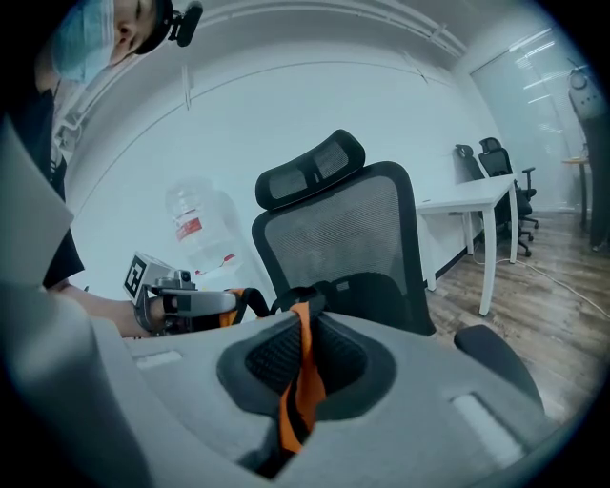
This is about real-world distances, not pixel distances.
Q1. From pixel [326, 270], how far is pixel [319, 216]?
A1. The distance is about 16.5 centimeters.

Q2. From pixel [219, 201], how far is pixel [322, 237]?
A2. The distance is about 69.2 centimeters.

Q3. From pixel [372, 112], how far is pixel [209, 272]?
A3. The distance is about 154.1 centimeters.

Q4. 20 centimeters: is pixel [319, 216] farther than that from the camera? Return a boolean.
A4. True

